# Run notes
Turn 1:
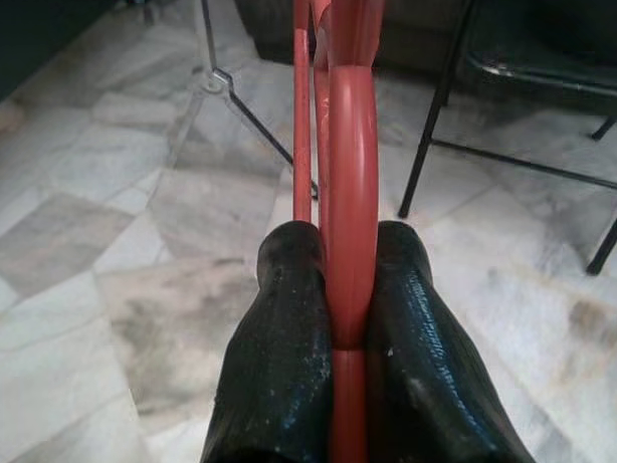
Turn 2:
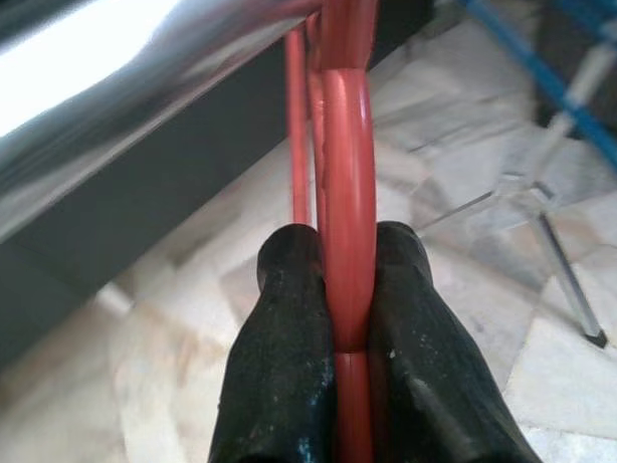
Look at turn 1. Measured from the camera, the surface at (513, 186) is ninety-one centimetres away.
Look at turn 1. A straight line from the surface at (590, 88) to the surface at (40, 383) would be ninety-eight centimetres long.
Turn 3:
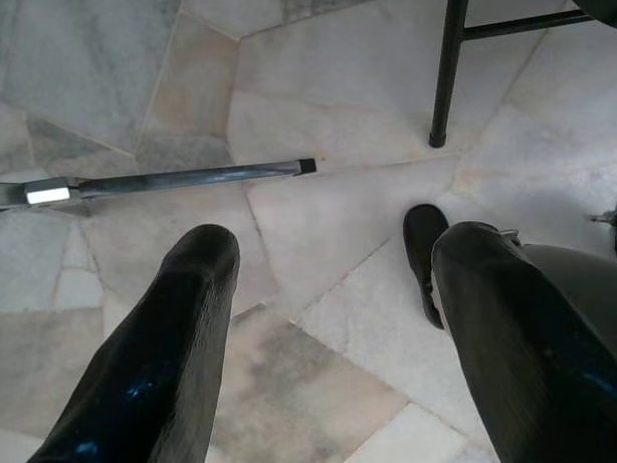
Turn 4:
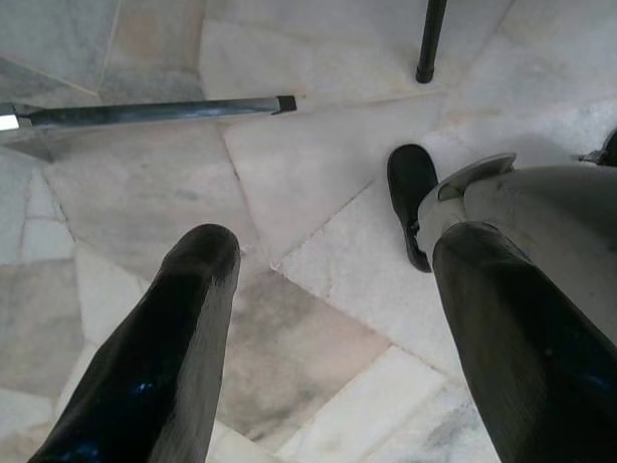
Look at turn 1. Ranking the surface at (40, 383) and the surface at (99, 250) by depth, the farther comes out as the surface at (99, 250).
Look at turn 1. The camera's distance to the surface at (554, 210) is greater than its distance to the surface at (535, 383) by twenty centimetres.
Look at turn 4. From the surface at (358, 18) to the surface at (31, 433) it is eighty-eight centimetres.
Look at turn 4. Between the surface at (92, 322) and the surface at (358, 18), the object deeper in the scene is the surface at (92, 322).
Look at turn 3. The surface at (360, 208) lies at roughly sixty centimetres from the camera.
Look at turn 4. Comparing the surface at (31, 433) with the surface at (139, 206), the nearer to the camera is the surface at (139, 206).
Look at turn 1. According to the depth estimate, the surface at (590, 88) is fifty-one centimetres from the camera.
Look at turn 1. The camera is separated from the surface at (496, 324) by seventy-three centimetres.
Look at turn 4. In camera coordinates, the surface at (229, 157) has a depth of fifty-eight centimetres.
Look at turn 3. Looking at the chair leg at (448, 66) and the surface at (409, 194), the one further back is the surface at (409, 194).
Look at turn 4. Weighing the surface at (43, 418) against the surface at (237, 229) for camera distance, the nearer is the surface at (237, 229).
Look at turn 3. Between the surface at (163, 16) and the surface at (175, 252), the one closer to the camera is the surface at (175, 252).
